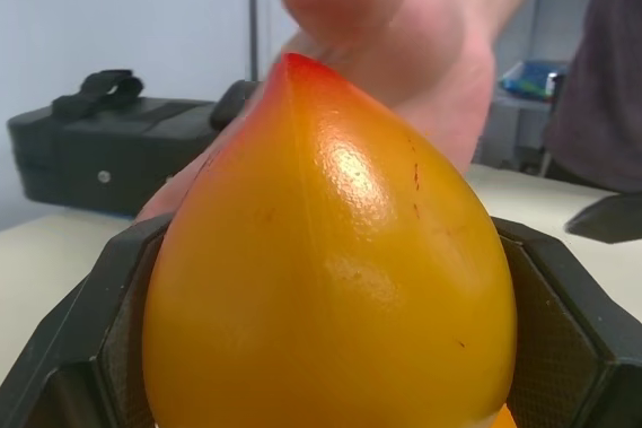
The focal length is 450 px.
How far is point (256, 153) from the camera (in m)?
0.067
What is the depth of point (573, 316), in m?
0.063
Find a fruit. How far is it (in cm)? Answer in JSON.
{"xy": [332, 319], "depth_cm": 5.8}
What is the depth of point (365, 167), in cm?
6.4
